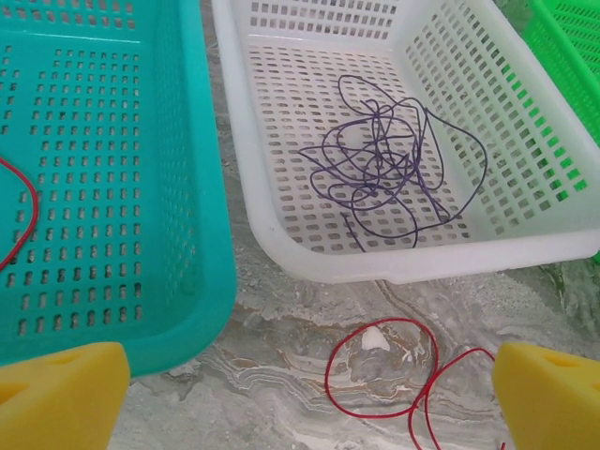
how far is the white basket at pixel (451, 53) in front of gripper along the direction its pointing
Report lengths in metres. roughly 0.347 metres
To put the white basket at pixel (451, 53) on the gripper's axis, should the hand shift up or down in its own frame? up
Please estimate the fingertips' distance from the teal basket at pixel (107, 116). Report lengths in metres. roughly 0.287 metres
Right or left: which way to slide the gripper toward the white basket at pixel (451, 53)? right
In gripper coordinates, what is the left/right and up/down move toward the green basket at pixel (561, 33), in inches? 10.0 inches right; 3.5 inches up
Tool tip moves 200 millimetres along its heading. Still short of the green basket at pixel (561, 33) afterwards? yes
